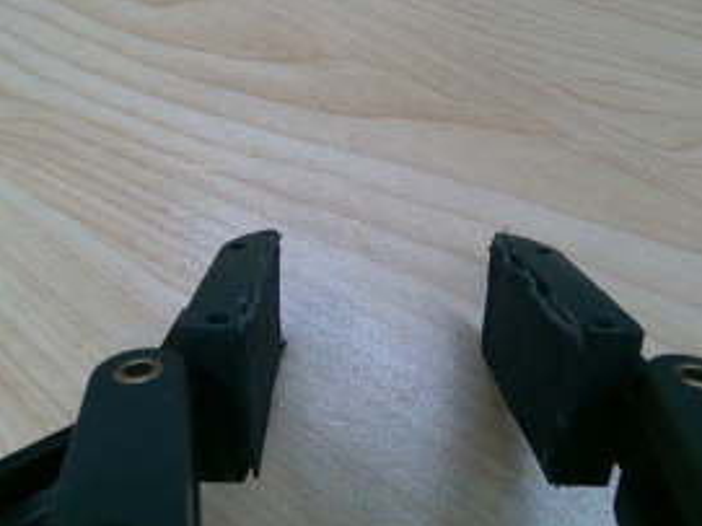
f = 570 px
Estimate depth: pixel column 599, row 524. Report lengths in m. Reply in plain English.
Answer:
Measured from the camera, pixel column 599, row 524 is 0.092m away.
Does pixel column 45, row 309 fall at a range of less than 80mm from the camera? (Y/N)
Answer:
N
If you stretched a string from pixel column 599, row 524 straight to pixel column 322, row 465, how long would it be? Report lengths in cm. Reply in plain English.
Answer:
The estimated distance from pixel column 322, row 465 to pixel column 599, row 524 is 4.6cm.
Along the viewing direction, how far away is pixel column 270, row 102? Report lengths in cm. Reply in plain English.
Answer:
In camera coordinates, pixel column 270, row 102 has a depth of 14.8cm.
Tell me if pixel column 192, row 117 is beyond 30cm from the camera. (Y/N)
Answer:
N
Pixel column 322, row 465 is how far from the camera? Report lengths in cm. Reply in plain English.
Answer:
The z-distance from the camera to pixel column 322, row 465 is 9.6cm.
